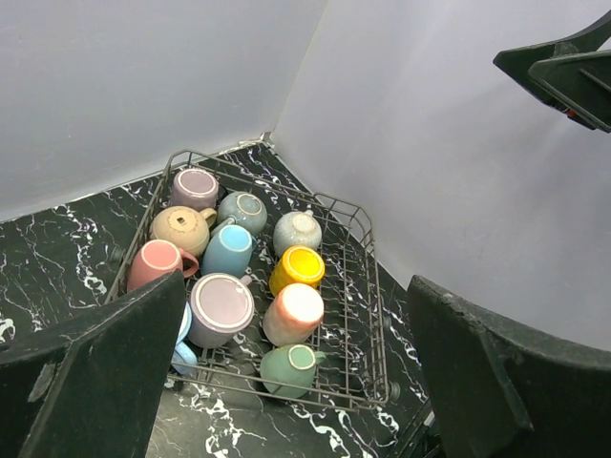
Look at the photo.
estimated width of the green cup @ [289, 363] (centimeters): 8.6
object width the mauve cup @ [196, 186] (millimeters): 82
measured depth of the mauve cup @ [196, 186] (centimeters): 69.3
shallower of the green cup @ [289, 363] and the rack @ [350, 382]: green cup
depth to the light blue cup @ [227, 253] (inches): 24.5
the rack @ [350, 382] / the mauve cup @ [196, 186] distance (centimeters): 45.7
